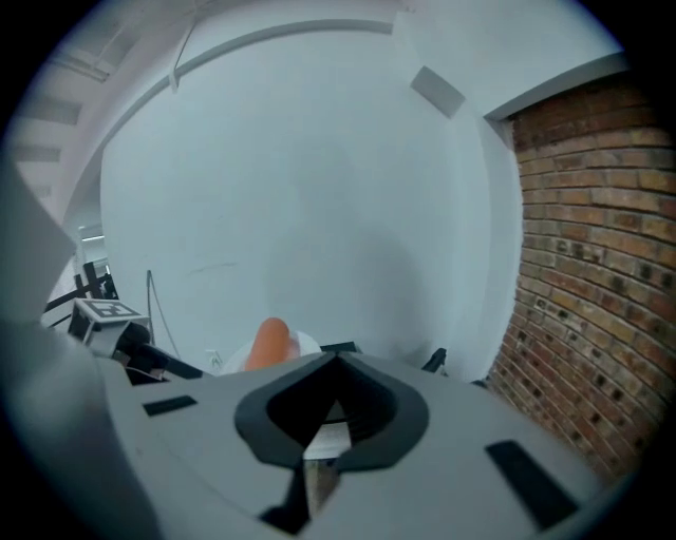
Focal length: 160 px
Prompt: Is the point at (320, 310) nearer the camera than the plain white wall at pixel (317, 190) is? Reply YES or NO.
Response: NO.

Prompt: Next, the distance between the point at (364, 275) and the point at (259, 203). Use a full sentence.
Response: The straight-line distance between the point at (364, 275) and the point at (259, 203) is 50 cm.

Prompt: How far does the plain white wall at pixel (317, 190) sit from the point at (320, 310)? Use a full sentence.
Response: The point at (320, 310) and the plain white wall at pixel (317, 190) sit about 48 cm from each other.

Prompt: The point at (259, 203) — depth? Use a full sentence.
Response: The camera's distance to the point at (259, 203) comes out to 54 cm.

Prompt: is the camera less than 140 cm away from the point at (305, 225)
Reply YES or NO.
Response: YES.

Prompt: Now find how far the point at (483, 276) is from the point at (240, 194). Use a full sentence.
Response: A string stretched from the point at (240, 194) to the point at (483, 276) would measure 101 cm.

Prompt: What's the depth of the point at (364, 275) in this frame? Use a full sentence.
Response: Relative to the camera, the point at (364, 275) sits at a depth of 63 cm.

Prompt: Tell me if the point at (483, 276) is beyond 90 cm from the camera. Reply YES or NO.
Response: NO.

